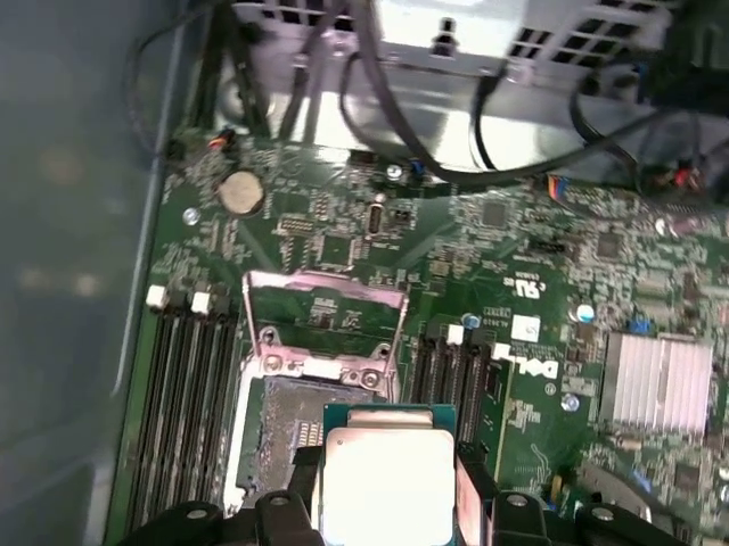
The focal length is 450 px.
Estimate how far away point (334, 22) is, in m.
0.22
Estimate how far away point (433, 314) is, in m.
0.22
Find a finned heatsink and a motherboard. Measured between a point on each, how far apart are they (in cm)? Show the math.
Finned heatsink: at (656, 378), depth: about 20.8 cm
Motherboard: at (308, 287), depth: about 21.9 cm
Gap in the image plane: about 16.8 cm
Depth gap = 21.9 - 20.8 = 1.1 cm
Distance = sqrt(gap in the image plane^2 + depth gap^2) = sqrt(16.8^2 + 1.1^2) = 16.8 cm
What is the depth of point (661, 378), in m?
0.21
